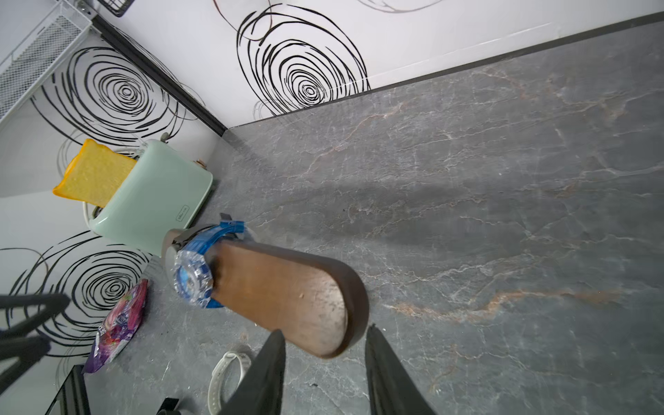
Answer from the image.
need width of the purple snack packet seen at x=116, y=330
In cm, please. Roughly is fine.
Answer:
7
